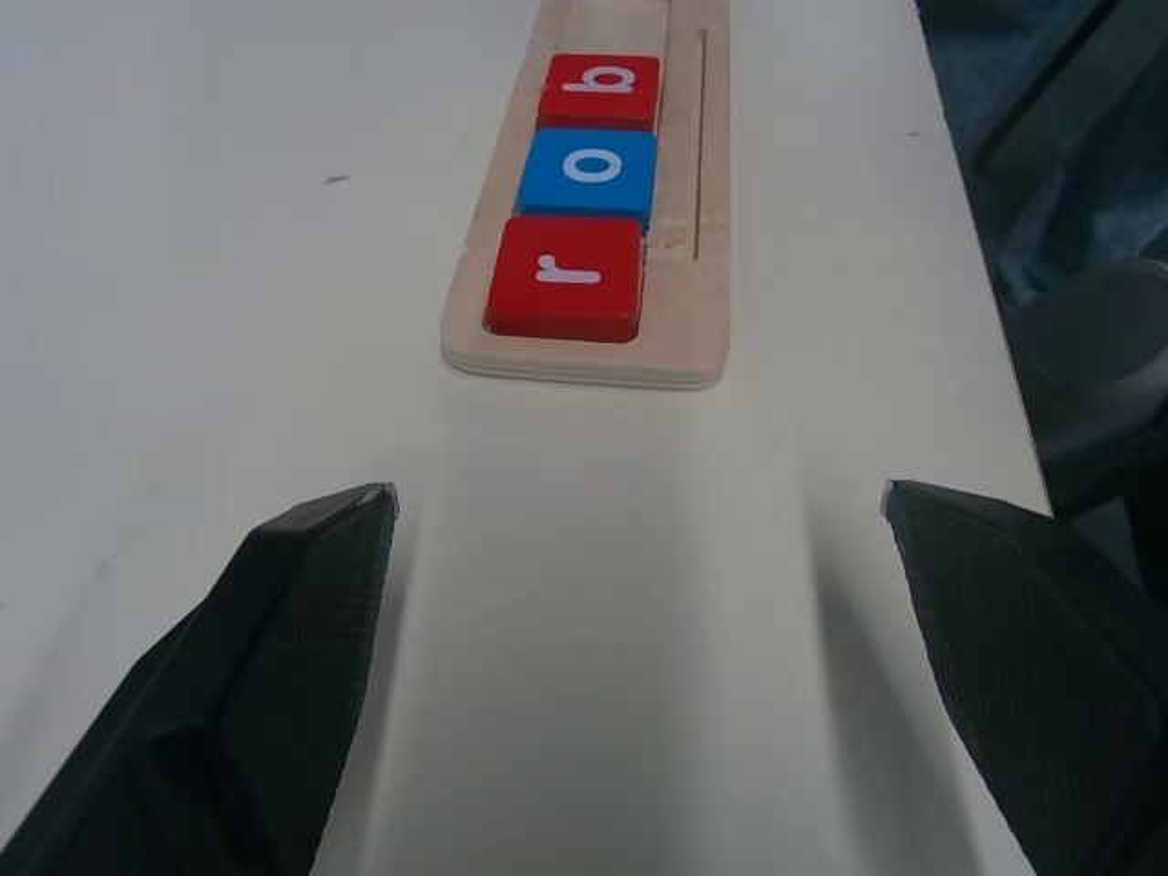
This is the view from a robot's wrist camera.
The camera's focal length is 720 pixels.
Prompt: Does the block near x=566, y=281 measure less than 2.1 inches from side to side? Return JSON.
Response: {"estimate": true}

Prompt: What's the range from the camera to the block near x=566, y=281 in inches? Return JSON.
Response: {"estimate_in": 5.9}

